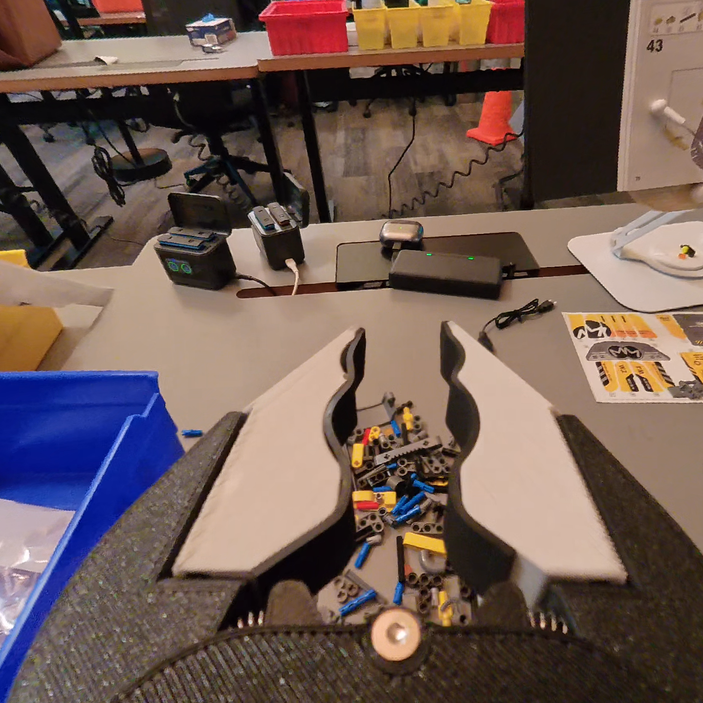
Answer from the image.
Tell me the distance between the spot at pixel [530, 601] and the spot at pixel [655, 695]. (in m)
approx. 0.019 m
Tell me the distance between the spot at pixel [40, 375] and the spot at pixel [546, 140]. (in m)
approx. 0.387 m
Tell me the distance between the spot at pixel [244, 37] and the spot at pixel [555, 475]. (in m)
approx. 2.271 m
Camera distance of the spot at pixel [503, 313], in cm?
approx. 42.0 cm
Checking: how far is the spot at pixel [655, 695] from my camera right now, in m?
approx. 0.040 m
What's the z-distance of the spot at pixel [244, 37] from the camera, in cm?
approx. 186.7 cm
